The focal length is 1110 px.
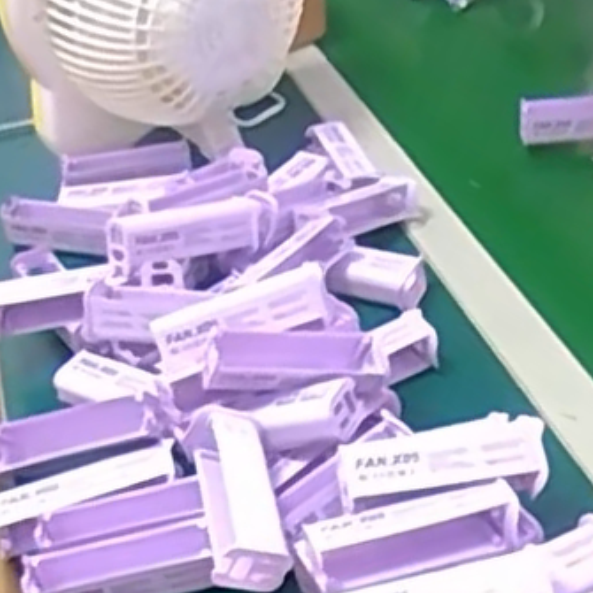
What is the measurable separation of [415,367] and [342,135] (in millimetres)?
271

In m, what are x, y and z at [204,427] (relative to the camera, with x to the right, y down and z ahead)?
(-0.048, 0.069, 0.583)

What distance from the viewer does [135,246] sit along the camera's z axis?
27.43 inches

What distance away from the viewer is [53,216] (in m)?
0.827

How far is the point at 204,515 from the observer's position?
21.98 inches

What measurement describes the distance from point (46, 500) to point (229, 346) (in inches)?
5.04

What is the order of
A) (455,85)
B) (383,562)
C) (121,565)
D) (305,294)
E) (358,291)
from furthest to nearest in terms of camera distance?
(455,85)
(358,291)
(305,294)
(121,565)
(383,562)

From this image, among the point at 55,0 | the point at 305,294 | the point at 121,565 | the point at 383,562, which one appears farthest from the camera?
the point at 55,0

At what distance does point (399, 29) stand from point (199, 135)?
102.7 cm

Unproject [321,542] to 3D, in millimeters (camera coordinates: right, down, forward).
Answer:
(12, 114, 510)

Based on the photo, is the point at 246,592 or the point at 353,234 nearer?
the point at 246,592

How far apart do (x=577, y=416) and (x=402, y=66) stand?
4.276ft

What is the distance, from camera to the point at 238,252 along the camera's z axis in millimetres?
759

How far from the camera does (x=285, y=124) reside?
3.115ft

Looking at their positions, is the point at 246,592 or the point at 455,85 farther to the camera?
the point at 455,85

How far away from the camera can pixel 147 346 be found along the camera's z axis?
0.679m

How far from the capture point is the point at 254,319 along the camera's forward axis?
0.627m

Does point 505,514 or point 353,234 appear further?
point 353,234

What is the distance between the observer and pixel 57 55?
849mm

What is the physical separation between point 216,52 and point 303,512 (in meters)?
0.411

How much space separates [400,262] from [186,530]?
26.1 cm

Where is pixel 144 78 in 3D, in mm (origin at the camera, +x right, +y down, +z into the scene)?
(-112, -160, 825)

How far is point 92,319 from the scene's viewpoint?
2.241 ft
